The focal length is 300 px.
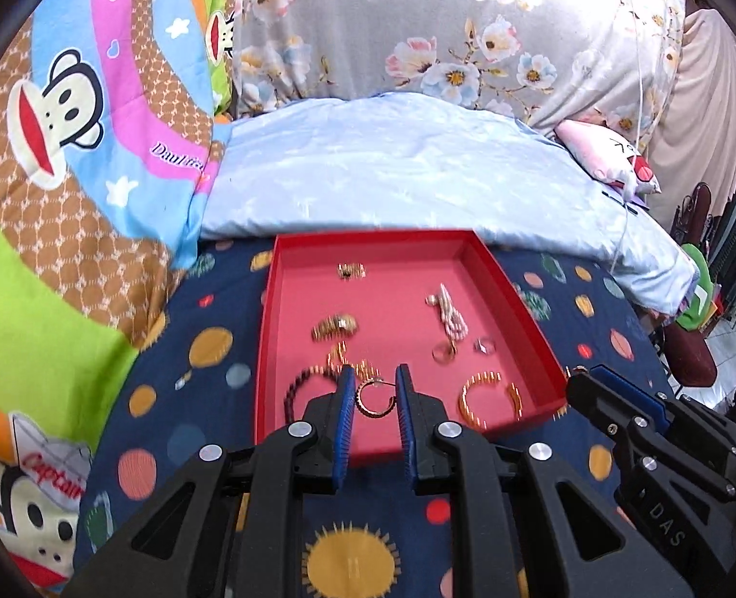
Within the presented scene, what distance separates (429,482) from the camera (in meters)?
0.06

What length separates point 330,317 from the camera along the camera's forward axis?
29.3cm

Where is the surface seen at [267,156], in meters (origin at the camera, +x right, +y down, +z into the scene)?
(-0.201, -0.284, 0.520)

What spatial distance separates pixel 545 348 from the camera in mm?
225

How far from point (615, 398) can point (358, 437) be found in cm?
18.2

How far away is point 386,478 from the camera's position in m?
0.19

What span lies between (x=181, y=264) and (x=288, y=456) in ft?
1.21

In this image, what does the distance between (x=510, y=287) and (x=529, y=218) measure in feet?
0.74

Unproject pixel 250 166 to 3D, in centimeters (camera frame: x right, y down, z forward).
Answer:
(-22.0, -24.5, 48.1)

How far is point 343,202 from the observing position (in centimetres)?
40.3

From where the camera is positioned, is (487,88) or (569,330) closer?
(569,330)

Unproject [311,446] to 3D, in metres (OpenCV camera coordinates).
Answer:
(-0.016, 0.042, 0.075)

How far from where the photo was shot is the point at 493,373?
25.5 cm

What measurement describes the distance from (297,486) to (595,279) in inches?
20.32

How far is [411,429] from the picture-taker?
8.0 centimetres

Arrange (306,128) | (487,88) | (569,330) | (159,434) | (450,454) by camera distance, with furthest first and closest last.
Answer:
(487,88) > (306,128) > (569,330) > (159,434) > (450,454)

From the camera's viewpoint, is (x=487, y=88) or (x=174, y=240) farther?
(x=487, y=88)

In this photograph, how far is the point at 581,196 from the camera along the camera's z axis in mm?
562

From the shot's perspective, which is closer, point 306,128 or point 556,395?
point 556,395

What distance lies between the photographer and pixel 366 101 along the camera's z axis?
0.89 metres

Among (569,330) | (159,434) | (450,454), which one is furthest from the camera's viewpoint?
(569,330)

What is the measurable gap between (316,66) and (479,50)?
579 mm

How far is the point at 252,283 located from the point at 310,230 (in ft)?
0.33
